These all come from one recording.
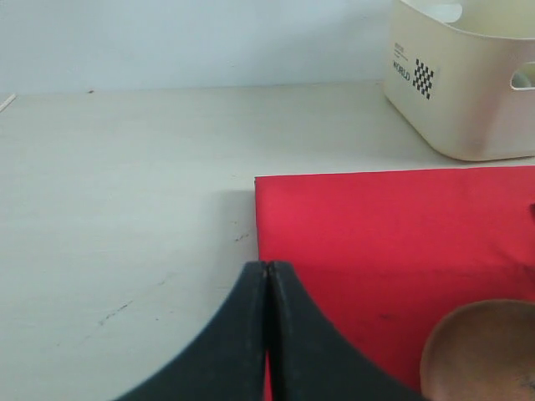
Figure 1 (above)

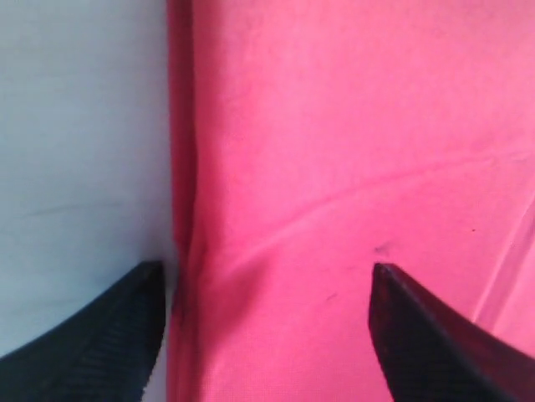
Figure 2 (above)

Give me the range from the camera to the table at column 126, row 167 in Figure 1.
about 47.7 centimeters
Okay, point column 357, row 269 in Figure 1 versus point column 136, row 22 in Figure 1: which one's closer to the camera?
point column 357, row 269 in Figure 1
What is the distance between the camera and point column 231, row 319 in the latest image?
about 15.0 centimeters
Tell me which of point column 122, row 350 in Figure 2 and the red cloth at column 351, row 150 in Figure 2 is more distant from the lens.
the red cloth at column 351, row 150 in Figure 2
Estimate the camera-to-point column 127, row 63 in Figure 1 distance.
about 62.7 centimeters
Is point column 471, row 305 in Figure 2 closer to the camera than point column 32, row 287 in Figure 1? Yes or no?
yes
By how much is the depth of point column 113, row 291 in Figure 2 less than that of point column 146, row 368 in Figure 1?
18.2 centimeters
